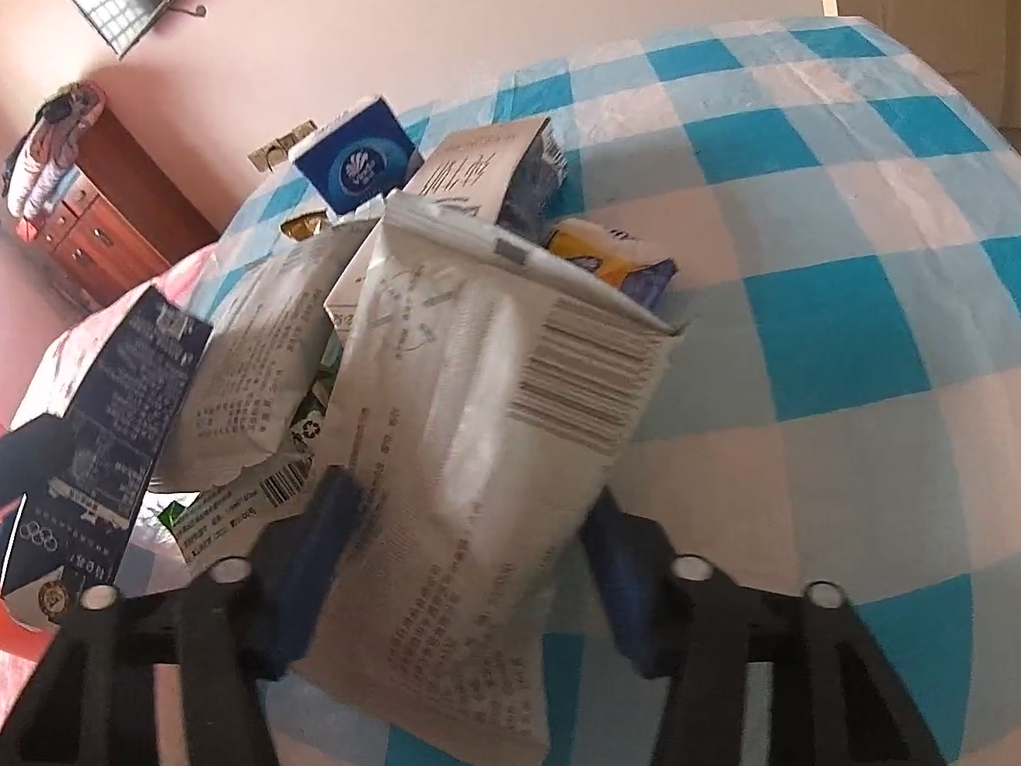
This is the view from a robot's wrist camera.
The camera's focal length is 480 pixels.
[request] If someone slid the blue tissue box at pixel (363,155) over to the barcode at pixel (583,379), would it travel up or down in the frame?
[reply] down
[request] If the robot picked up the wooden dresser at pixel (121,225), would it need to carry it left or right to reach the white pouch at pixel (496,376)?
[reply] right
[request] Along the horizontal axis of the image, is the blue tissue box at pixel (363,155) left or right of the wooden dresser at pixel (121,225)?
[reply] right
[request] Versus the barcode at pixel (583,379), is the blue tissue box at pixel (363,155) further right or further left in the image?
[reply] left
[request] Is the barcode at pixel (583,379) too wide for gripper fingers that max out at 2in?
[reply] no
